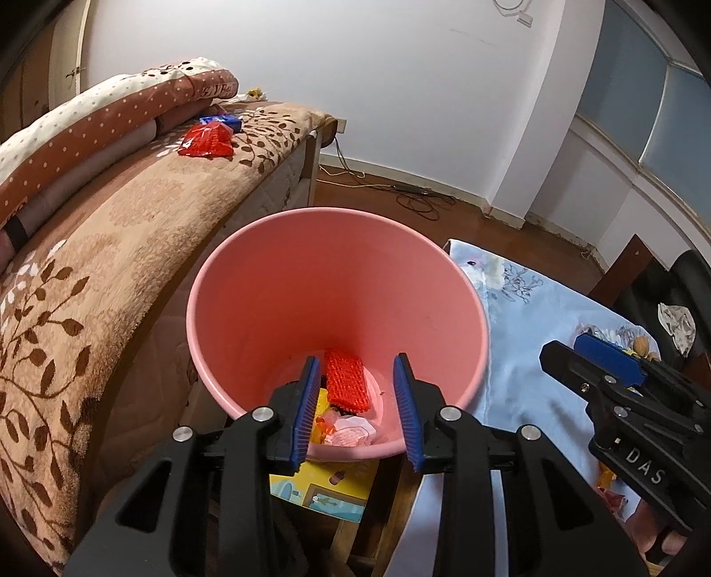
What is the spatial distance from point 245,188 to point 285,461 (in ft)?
1.27

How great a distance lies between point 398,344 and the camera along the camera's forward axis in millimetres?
324

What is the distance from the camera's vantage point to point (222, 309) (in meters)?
0.21

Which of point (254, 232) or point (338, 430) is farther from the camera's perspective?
point (338, 430)

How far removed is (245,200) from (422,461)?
0.41 m

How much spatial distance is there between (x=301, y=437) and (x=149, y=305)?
214mm

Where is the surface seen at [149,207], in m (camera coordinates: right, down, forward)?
(-0.249, -0.103, 0.247)

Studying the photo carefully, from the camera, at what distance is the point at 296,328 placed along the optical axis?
336 millimetres

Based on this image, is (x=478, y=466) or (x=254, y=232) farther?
(x=254, y=232)

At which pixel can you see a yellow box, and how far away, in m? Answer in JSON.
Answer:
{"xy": [323, 488], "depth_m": 0.283}

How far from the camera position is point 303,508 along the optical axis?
266mm

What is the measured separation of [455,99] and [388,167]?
608mm

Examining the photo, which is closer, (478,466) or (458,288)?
(478,466)

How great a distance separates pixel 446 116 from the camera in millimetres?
1276

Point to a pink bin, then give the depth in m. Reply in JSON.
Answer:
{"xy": [338, 284], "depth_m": 0.309}

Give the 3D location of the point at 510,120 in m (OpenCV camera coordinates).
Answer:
(0.917, -1.026, 1.191)

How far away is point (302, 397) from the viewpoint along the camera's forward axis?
0.299 ft

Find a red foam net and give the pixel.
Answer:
[346, 381]

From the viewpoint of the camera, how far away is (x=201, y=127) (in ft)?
1.14

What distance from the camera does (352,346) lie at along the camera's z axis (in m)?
0.38
